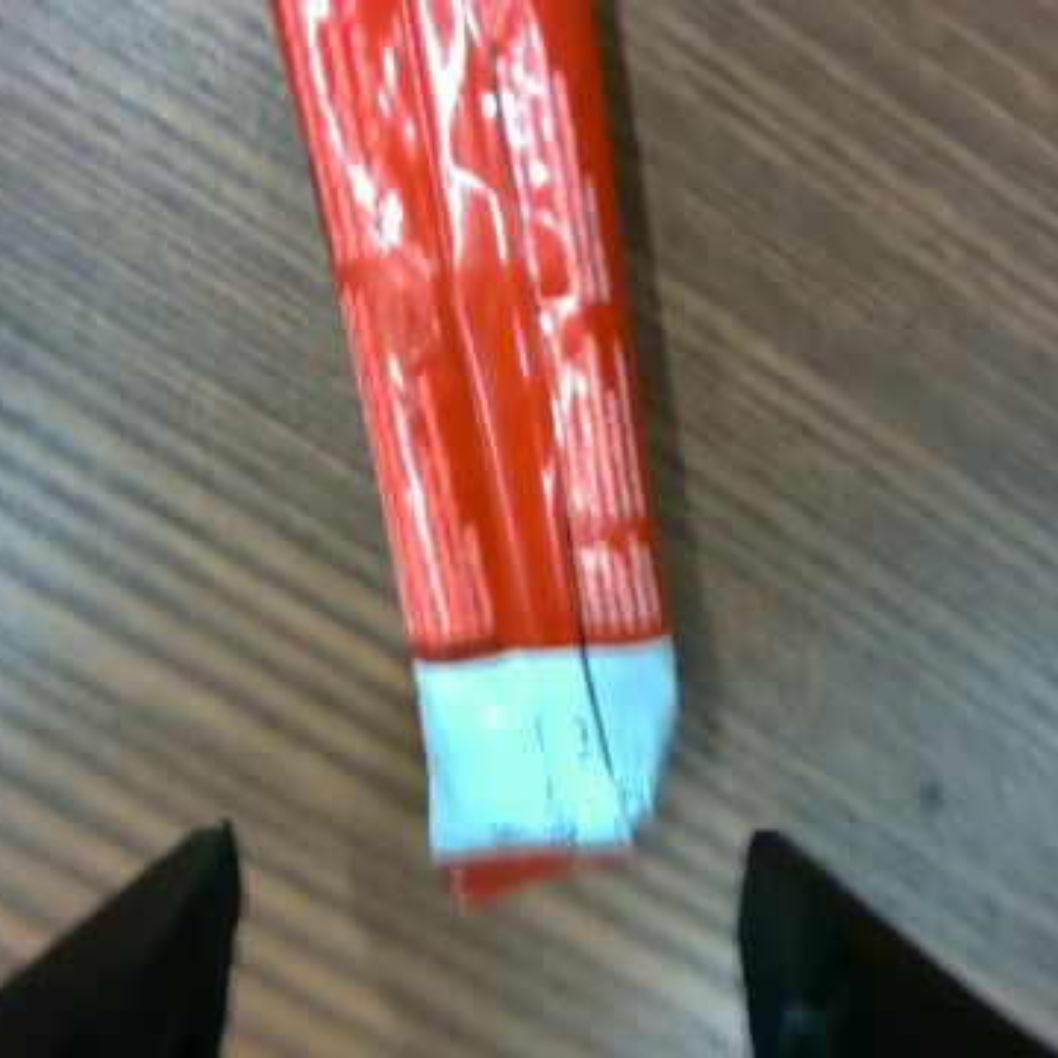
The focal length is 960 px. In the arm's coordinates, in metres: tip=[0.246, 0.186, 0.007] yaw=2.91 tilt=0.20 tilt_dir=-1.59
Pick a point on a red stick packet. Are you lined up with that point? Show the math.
Red stick packet: at (448, 86)
Where the gripper would land: (487, 849)
Offset right in the picture ≈ -0.004 m
Offset up in the picture ≈ 0.074 m
Picture right, in the arm's axes = (cos(yaw), sin(yaw)) = (cos(2.91), sin(2.91)) = (-0.973, 0.230)
Picture up, in the arm's axes = (-sin(yaw), cos(yaw)) = (-0.230, -0.973)
Move = offset right * picture right + offset up * picture up = -0.004 * (-0.973, 0.230) + 0.074 * (-0.230, -0.973) = (-0.013, -0.073) m
Goal = tip + move = (0.246, 0.186) + (-0.013, -0.073) = (0.233, 0.113) m
Length of the move = sqrt((-0.013)^2 + (-0.073)^2) = 0.074 m
Lined up (within 0.02 m)? 0.074 >= 0.02, so no
